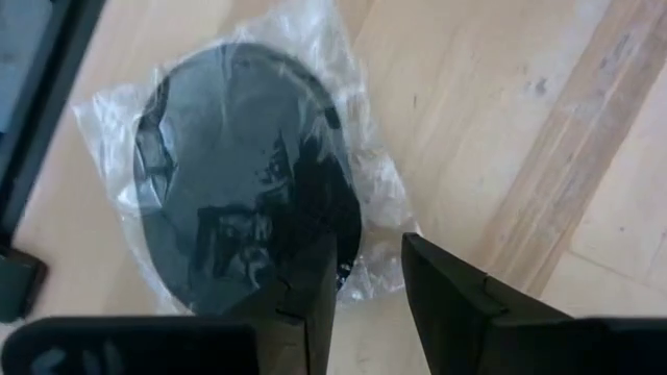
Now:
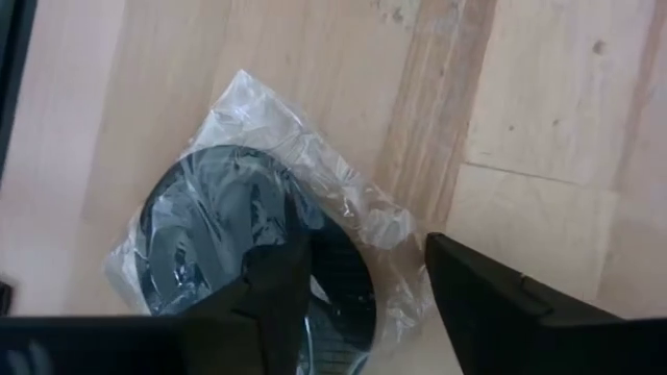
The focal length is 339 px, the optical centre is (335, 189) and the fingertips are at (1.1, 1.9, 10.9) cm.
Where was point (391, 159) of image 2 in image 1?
[498, 230]
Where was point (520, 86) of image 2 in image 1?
[641, 193]
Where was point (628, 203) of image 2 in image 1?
out of view
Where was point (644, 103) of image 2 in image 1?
out of view
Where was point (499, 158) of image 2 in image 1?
[603, 255]
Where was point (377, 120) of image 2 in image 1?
[495, 189]
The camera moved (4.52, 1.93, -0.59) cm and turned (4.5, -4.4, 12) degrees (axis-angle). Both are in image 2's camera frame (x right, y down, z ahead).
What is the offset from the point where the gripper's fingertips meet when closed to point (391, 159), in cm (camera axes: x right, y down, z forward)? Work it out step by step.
In image 1: (498, 230)
Lens distortion: small
Without the rotation = (498, 230) rotated by (-4.5, 4.4, -12) degrees = (541, 220)
Disparity in x = 541 − 391 = 150 px
Pixels from centre = 541 − 335 = 206 px
Depth = (focal length × move right − pixels from centre × move ahead) / disparity = (339 × 4.52 − 206 × (-0.59)) / 150 = (1532.28 − (-121.54)) / 150 = 1653.82 / 150 = 11.0 cm
Right of the camera = (x − centre x) × depth / focal length = (391 − 335) × 11.0 / 339 = 1.8 cm
Down from the camera = (y − centre y) × depth / focal length = (159 − 189) × 11.0 / 339 = -1.0 cm
Offset = (right, down, depth) − fingertips = (1.8, -1.0, 11.0) − (1.1, 1.9, 10.9) = (0.7, -2.9, 0.1) cm
Is that point where the fingertips would close? no
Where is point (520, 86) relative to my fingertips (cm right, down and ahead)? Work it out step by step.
In image 1: (641, 193)
Lens distortion: small
Without the rotation = (641, 193) rotated by (-4.5, 4.4, -12) degrees = (687, 149)
Disparity in x = 687 − 520 = 167 px
Pixels from centre = 687 − 335 = 352 px
Depth = (focal length × move right − pixels from centre × move ahead) / disparity = (339 × 4.52 − 352 × (-0.59)) / 167 = (1532.28 − (-207.68)) / 167 = 1739.96 / 167 = 10.4 cm
Right of the camera = (x − centre x) × depth / focal length = (520 − 335) × 10.4 / 339 = 5.7 cm
Down from the camera = (y − centre y) × depth / focal length = (86 − 189) × 10.4 / 339 = -3.2 cm
Offset = (right, down, depth) − fingertips = (5.7, -3.2, 10.4) − (1.1, 1.9, 10.9) = (4.6, -5.1, -0.5) cm
Is that point where the fingertips would close? no
